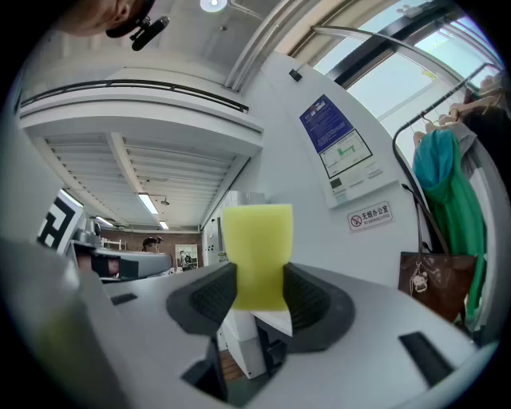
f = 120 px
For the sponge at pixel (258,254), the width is 5.5 cm.
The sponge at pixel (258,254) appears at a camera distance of 10.0 cm.
